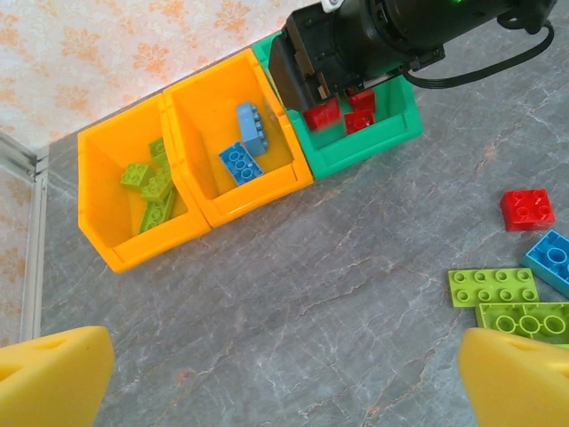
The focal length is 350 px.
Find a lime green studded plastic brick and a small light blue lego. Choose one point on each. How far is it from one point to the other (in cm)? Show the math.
Lime green studded plastic brick: at (504, 285), depth ≈ 28.8 cm
Small light blue lego: at (237, 160), depth ≈ 41.0 cm
Difference across the image ≈ 26.6 cm
Depth difference = 41.0 - 28.8 = 12.2 cm
Straight-line distance = √(difference across the image² + depth difference²) = √(26.6² + 12.2²) = 29.3 cm
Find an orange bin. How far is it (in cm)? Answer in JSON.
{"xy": [202, 102], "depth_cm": 44.3}
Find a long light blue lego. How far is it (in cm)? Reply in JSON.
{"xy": [546, 258], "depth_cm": 27.9}
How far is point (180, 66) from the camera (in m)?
0.57
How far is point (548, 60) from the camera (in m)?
0.38
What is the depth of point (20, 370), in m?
0.07
